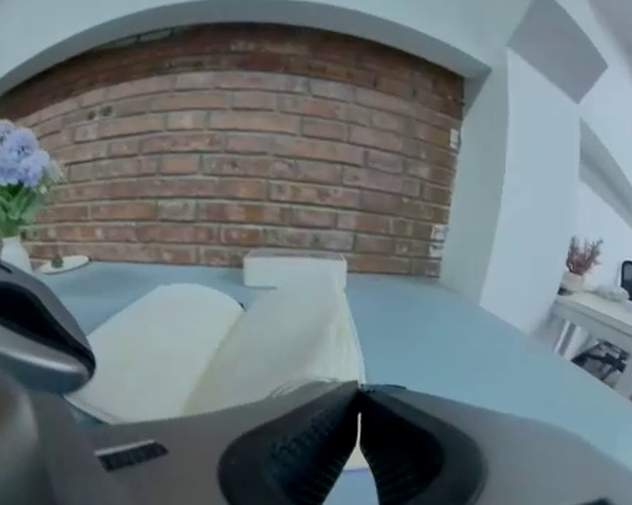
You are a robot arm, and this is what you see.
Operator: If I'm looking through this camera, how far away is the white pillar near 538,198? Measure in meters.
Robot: 0.416m
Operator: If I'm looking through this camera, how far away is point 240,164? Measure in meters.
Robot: 0.550m
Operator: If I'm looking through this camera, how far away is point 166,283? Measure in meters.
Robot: 0.441m
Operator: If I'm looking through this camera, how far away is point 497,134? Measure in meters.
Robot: 0.423m
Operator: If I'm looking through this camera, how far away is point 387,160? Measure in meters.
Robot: 0.574m
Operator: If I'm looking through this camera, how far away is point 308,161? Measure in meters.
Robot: 0.561m
